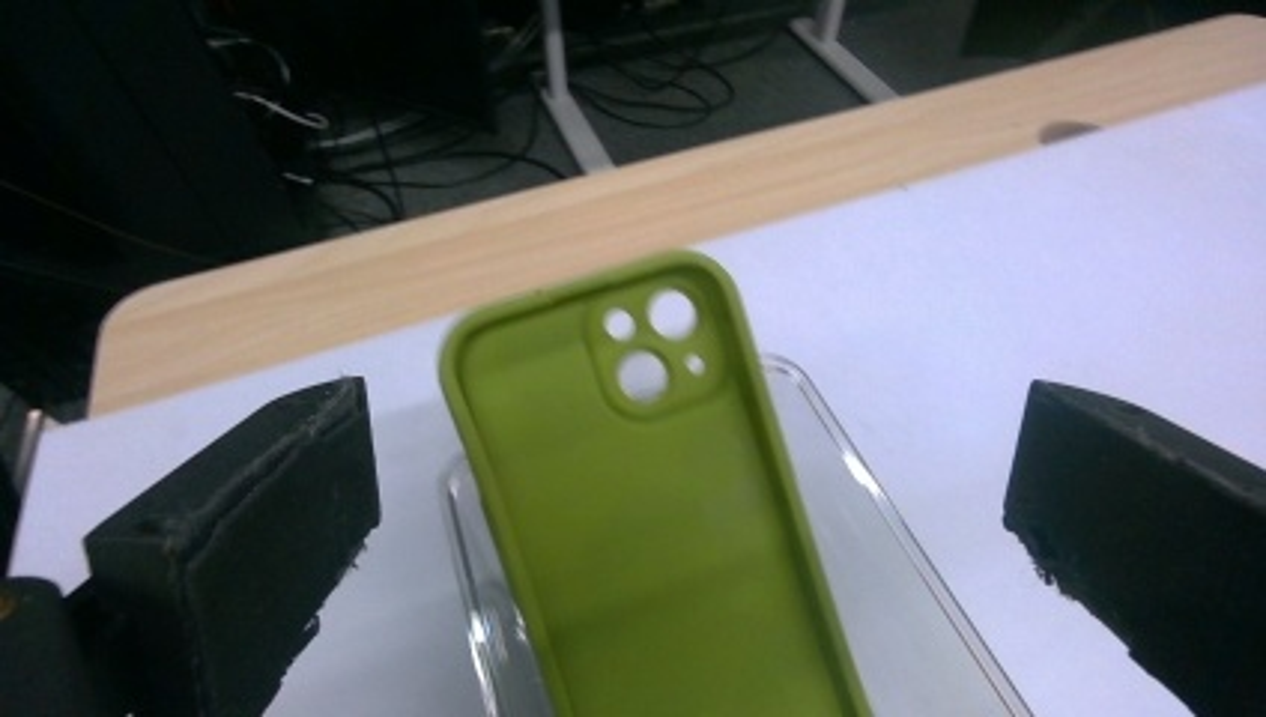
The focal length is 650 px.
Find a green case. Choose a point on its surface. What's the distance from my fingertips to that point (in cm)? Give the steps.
Where the fingertips would meet: at (688, 401), depth ~ 11.4 cm
Green case: at (604, 383), depth ~ 16.5 cm
Ahead = object depth - fingertip depth = 16.5 - 11.4 = 5.1 cm
Right of the fingertips ~ -1.7 cm
Down from the fingertips ~ -0.1 cm
Total distance = sqrt(ahead**2 + right**2 + down**2) = sqrt(5.1**2 + (-1.7)**2 + (-0.1)**2) = 5.4 cm
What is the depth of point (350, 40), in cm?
125.7
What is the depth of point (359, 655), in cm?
20.7
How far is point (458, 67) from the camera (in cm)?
125.5
